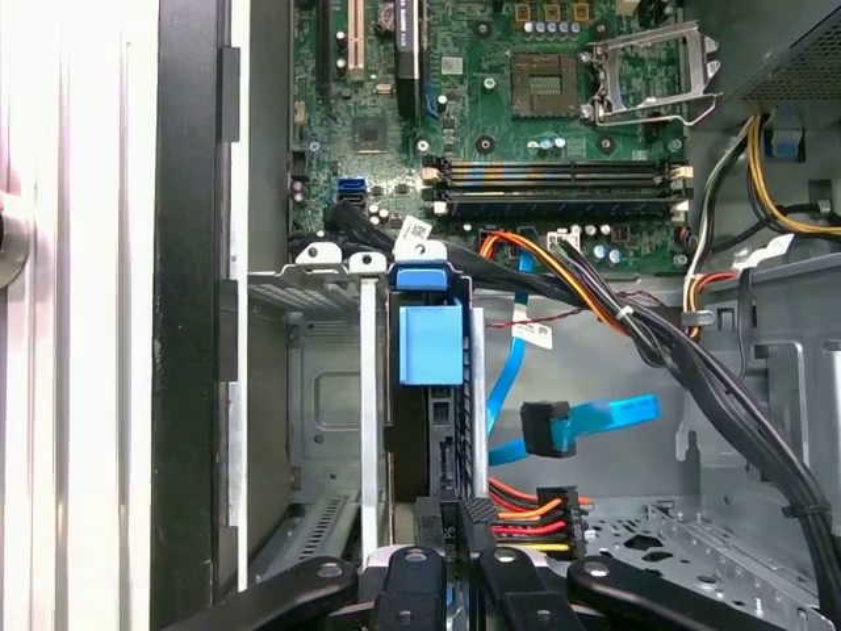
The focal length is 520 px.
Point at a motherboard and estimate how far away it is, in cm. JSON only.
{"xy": [442, 112], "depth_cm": 32.2}
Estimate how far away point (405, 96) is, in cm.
27.6
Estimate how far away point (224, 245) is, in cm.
16.4
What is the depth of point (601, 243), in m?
0.32
